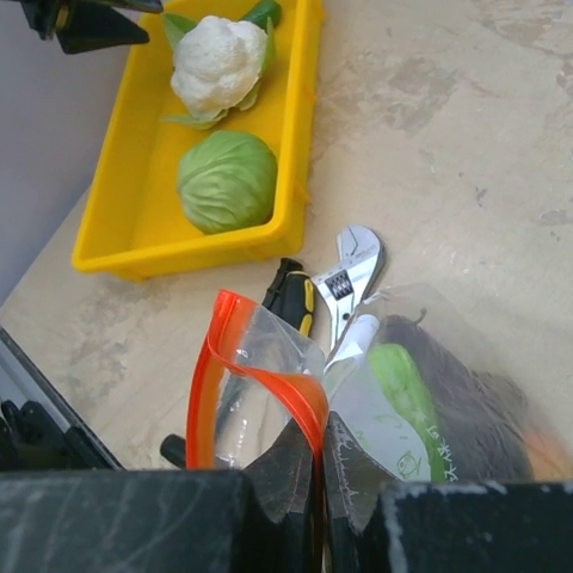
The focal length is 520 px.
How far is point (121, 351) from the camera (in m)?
0.533
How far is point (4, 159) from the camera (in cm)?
61.0
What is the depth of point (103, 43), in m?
0.487
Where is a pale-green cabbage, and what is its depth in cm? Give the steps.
Pixel: (226, 179)
Edges: (226, 131), (226, 230)
Size in pixels = 230 - 131 = 99 px
Physical size ≈ 9.2 cm
Depth = focal length · physical size / size in pixels = 520 · 9.2 / 99 = 48.3 cm
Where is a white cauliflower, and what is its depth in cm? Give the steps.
Pixel: (220, 50)
Edges: (174, 63), (259, 76)
Size in pixels = √((259 - 174)² + (76 - 63)²) = 86 px
Physical size ≈ 9.1 cm
Depth = focal length · physical size / size in pixels = 520 · 9.1 / 86 = 55.0 cm
